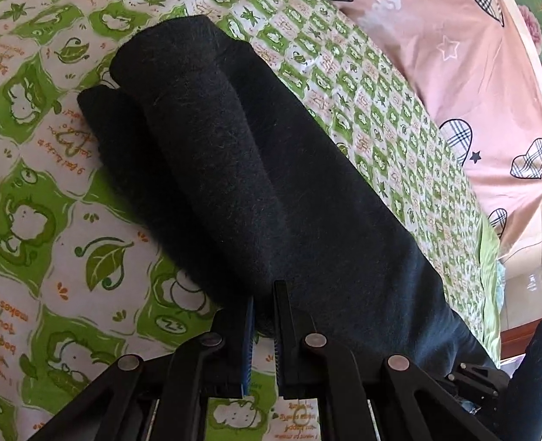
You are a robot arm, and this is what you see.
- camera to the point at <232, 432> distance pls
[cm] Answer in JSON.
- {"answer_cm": 10.9}
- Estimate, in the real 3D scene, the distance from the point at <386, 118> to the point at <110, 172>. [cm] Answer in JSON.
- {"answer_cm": 43.8}
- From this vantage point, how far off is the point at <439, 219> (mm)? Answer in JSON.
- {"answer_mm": 479}
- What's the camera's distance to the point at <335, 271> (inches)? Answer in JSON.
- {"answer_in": 7.0}
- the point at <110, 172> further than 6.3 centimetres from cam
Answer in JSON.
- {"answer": true}
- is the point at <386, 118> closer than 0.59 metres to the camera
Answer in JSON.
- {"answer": true}
